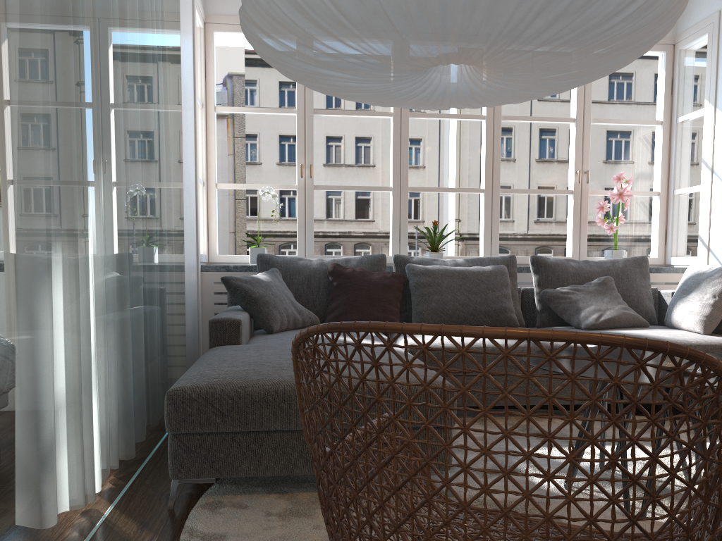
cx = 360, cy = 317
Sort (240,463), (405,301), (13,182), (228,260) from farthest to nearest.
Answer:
(228,260)
(405,301)
(240,463)
(13,182)

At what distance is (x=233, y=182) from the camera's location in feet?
196

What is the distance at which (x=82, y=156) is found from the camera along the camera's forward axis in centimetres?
179

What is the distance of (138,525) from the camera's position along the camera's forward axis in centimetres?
192

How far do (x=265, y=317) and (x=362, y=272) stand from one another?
75 centimetres

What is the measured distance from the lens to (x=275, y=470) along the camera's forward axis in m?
2.07

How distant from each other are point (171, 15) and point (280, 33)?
1531 mm

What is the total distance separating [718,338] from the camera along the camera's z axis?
3363 millimetres

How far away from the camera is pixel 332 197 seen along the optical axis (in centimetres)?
5941

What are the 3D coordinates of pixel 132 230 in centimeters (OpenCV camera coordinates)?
(-86, -33, 234)

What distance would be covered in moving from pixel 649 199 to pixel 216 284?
168 feet

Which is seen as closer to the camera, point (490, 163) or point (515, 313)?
point (515, 313)

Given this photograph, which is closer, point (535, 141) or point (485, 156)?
point (485, 156)

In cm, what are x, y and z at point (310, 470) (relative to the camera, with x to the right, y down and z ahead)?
(-17, 51, 209)

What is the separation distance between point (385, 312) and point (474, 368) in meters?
0.76

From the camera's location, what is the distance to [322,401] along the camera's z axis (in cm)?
101

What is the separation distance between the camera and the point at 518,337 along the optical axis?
800 millimetres

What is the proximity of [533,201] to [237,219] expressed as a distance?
2751 cm

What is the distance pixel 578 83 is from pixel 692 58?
3030cm

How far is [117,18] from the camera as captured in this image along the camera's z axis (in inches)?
84.8

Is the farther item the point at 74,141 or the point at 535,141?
the point at 535,141

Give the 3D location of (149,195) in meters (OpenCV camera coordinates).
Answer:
(-0.89, -0.52, 2.64)

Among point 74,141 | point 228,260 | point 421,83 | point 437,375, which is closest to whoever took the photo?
point 437,375
